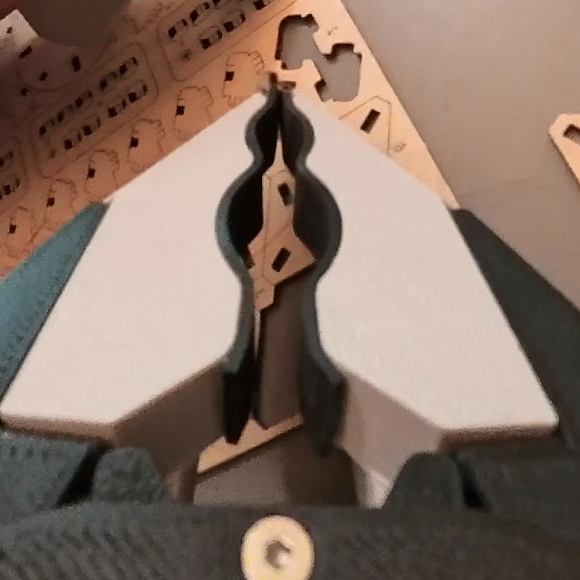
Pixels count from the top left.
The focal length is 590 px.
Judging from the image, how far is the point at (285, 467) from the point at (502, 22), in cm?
12.2 cm

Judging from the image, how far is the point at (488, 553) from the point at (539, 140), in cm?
10.2 cm

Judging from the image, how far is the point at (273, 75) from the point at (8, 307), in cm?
10.9 cm

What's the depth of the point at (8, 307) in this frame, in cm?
7.9 cm

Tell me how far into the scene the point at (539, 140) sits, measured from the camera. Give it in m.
0.133 m

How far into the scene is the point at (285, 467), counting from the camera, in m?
0.161 m

